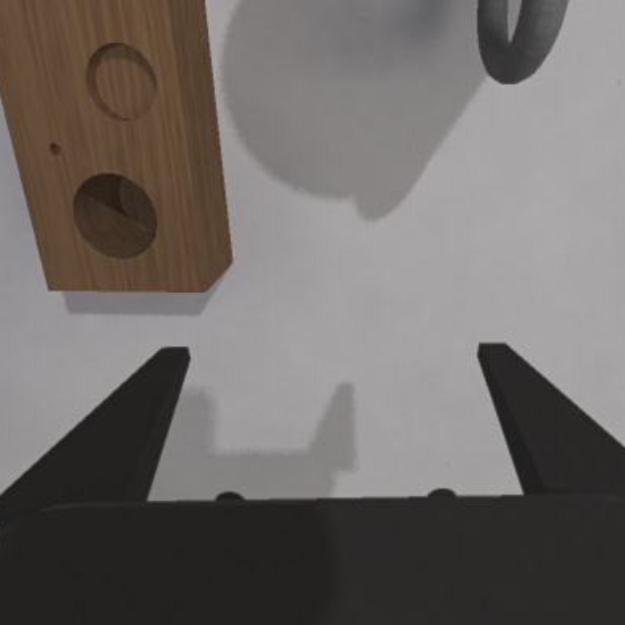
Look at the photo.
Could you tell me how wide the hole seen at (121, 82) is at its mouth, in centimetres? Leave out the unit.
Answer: 2.7
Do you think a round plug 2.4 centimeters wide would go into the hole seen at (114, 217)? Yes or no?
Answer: yes
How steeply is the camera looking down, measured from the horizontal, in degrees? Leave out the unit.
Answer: 63
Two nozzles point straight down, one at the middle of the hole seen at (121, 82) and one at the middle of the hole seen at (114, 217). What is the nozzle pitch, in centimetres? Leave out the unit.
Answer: 5.1
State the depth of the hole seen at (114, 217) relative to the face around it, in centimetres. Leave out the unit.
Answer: 3.6
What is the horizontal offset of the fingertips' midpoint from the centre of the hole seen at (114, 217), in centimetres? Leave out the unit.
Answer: 9.6
